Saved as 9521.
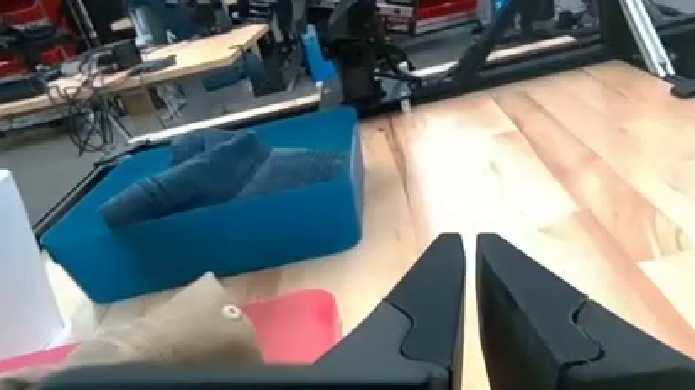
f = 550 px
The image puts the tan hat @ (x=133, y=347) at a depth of 26 centimeters.
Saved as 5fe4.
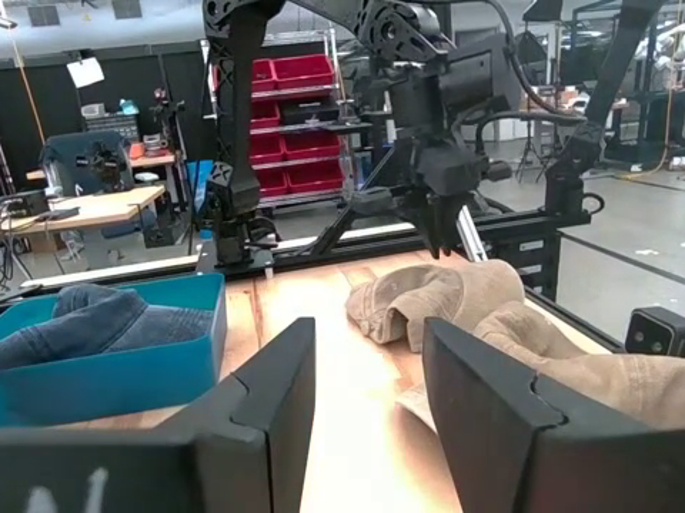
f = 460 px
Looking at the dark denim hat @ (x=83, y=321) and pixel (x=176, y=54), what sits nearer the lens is the dark denim hat @ (x=83, y=321).
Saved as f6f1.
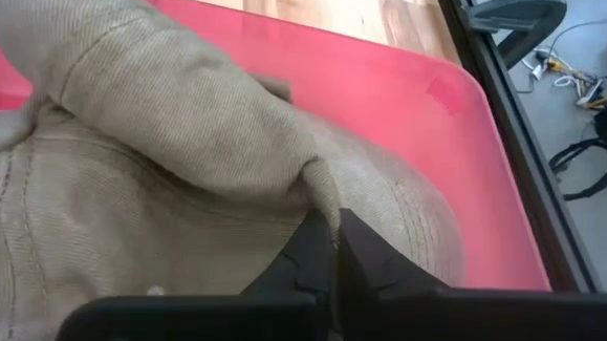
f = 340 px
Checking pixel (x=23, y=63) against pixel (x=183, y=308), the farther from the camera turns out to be pixel (x=23, y=63).
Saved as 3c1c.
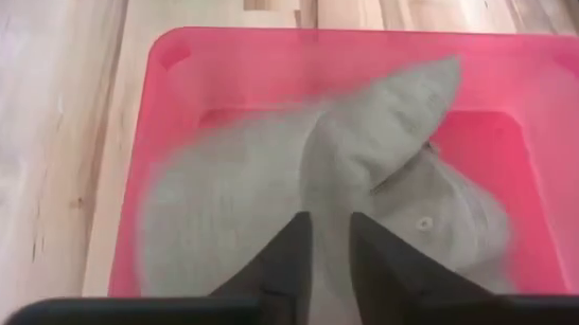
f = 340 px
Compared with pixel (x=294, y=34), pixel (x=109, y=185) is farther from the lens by 4 centimeters.
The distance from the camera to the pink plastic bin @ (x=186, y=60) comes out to 20 centimeters.
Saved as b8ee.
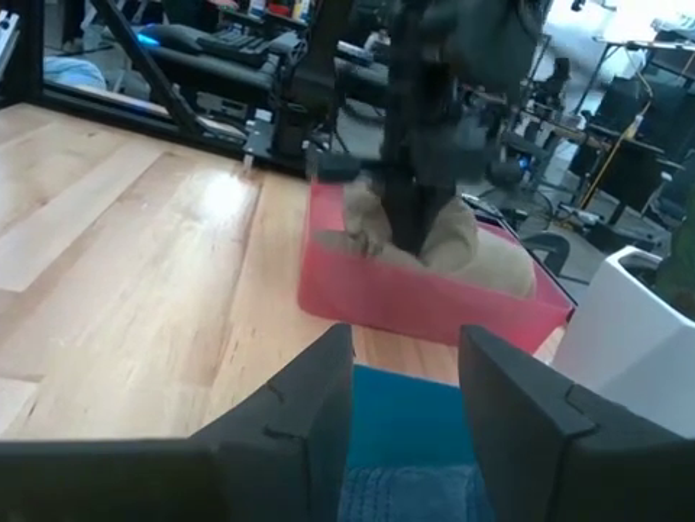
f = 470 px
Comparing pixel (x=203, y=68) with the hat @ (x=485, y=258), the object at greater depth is pixel (x=203, y=68).
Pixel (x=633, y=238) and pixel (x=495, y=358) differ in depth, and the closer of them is pixel (x=495, y=358).
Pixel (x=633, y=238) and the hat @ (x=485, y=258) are 373 centimeters apart.
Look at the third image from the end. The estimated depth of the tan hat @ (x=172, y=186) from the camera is 12 centimeters.
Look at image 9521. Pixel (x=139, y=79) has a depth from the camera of 207 centimeters.
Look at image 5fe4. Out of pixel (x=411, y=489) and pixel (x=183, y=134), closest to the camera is pixel (x=411, y=489).
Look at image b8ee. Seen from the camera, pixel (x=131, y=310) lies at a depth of 35 centimeters.
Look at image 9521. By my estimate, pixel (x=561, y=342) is 6 centimeters from the camera.
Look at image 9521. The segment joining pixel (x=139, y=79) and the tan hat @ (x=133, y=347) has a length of 199 centimeters.
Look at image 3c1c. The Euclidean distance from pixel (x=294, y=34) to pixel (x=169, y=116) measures 8 centimeters.
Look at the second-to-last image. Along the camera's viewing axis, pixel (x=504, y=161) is 23 centimeters out.
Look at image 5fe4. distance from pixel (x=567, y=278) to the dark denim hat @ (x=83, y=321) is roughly 308 centimeters
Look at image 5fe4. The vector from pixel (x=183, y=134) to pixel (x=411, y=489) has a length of 486 centimeters.
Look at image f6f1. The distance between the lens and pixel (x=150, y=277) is 11 centimeters.
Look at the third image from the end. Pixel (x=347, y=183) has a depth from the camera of 12 centimeters.
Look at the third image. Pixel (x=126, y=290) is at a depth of 10 centimeters.
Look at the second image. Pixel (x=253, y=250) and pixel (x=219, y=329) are 33 centimeters apart.
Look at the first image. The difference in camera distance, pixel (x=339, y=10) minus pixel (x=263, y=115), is -33 centimeters.
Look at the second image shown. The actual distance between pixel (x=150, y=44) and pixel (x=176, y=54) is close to 27 centimeters.
